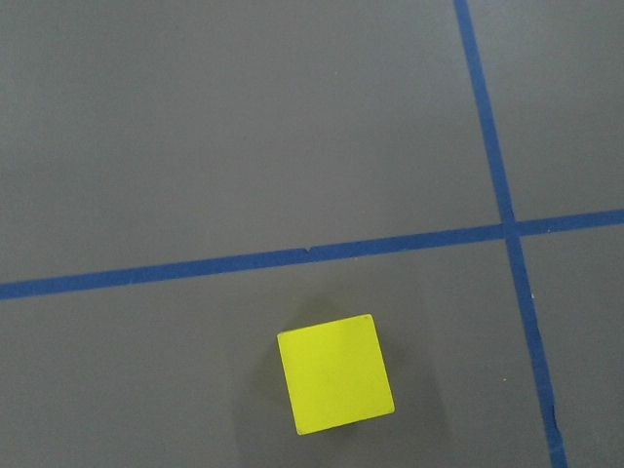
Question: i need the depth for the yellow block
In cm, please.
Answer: 20.0 centimetres

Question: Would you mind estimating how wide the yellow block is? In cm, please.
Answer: 4.4 centimetres

